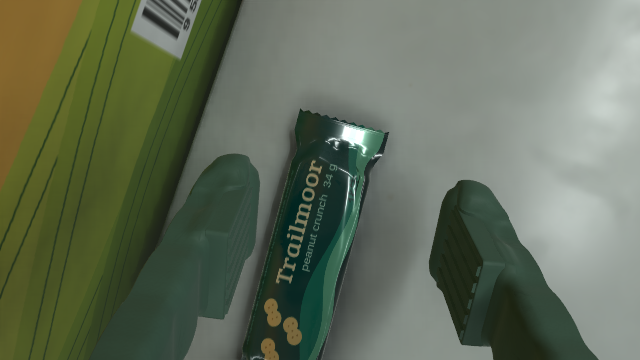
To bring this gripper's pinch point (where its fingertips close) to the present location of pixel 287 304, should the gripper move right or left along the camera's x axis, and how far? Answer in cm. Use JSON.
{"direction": "left", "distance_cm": 1.9}

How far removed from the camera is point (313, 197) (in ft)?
0.675

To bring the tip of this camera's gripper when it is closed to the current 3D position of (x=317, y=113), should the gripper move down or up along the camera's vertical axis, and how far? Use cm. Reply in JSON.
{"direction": "up", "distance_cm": 3.6}

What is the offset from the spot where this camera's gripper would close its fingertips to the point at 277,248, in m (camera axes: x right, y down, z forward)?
(-0.023, 0.012, 0.031)

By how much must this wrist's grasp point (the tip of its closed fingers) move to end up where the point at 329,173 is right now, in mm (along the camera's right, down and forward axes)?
(-5, -14, 29)

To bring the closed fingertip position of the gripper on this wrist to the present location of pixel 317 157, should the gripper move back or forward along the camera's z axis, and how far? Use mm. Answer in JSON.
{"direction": "forward", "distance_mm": 29}

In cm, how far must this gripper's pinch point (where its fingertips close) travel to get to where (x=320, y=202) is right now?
3.1

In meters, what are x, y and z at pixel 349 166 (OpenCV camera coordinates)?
(0.010, -0.005, 0.206)

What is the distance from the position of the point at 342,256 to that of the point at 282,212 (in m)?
0.026

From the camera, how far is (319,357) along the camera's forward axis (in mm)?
208

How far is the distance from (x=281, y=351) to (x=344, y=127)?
0.082 meters

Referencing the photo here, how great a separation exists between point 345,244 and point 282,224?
0.023 m

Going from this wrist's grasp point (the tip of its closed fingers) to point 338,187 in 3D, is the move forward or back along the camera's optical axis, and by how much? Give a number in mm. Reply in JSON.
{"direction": "forward", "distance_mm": 29}

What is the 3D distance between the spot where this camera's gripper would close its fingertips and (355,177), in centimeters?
3.2

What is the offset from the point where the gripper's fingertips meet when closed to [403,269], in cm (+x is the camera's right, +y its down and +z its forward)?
(2.3, 2.1, 4.2)

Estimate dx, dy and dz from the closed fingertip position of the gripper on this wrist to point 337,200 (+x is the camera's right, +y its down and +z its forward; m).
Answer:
(-0.002, -0.005, 0.029)

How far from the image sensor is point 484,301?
0.468 feet

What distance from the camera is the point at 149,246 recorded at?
9.12 inches

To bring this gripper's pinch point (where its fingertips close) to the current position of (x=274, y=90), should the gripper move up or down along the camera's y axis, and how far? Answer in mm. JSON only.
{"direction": "up", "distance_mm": 45}

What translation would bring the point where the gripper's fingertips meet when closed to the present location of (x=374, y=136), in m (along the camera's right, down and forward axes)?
(0.012, -0.028, 0.035)
